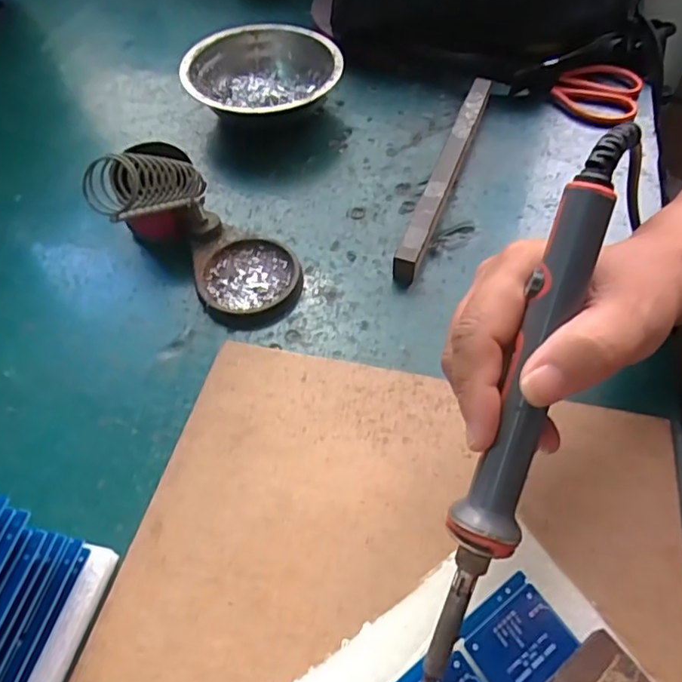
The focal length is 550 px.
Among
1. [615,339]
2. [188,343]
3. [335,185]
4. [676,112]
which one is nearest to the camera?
[615,339]

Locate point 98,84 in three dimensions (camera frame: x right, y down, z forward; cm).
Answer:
(-21.5, -23.0, 50.3)

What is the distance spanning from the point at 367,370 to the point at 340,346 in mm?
24

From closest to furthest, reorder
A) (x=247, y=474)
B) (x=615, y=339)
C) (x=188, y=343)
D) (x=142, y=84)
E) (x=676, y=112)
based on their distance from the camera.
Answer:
(x=615, y=339) < (x=247, y=474) < (x=188, y=343) < (x=142, y=84) < (x=676, y=112)

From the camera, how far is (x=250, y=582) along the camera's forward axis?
0.894ft

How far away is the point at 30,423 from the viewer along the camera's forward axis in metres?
0.33

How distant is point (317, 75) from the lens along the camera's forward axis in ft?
1.53

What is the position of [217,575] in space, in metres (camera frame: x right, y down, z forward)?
(-0.057, 0.110, 0.276)

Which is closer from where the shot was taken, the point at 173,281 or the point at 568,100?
the point at 173,281

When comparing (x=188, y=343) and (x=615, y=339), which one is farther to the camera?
(x=188, y=343)

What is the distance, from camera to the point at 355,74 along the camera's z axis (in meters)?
0.47

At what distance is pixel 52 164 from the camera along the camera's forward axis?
0.45 meters

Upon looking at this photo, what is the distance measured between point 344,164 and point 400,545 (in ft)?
0.94

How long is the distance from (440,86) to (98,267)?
0.31 meters

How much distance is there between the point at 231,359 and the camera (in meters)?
0.34

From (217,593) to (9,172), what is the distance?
0.36m

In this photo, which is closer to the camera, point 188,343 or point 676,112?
point 188,343

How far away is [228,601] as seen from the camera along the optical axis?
0.27 m

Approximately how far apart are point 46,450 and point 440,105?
1.252ft

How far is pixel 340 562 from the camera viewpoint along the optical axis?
27.5cm

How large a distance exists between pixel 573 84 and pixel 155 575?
474 mm

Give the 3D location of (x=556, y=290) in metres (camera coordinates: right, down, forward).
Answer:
(0.075, -0.018, 0.188)

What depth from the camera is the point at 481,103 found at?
1.409 feet
